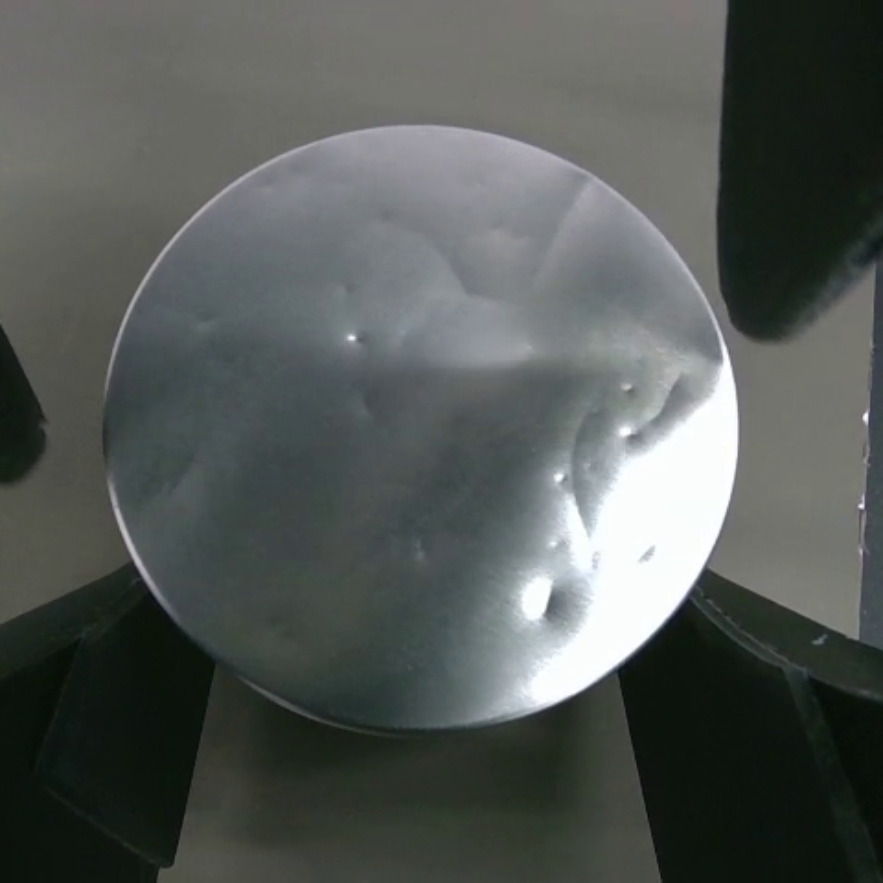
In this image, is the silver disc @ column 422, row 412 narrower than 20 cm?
Yes
